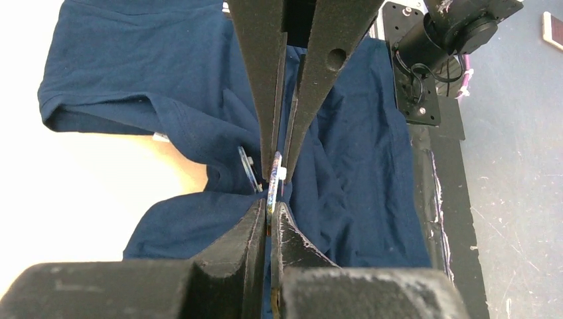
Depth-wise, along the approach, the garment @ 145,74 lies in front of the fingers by 18.4 cm.
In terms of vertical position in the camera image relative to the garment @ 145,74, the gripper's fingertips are further down.
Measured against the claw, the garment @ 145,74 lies left.
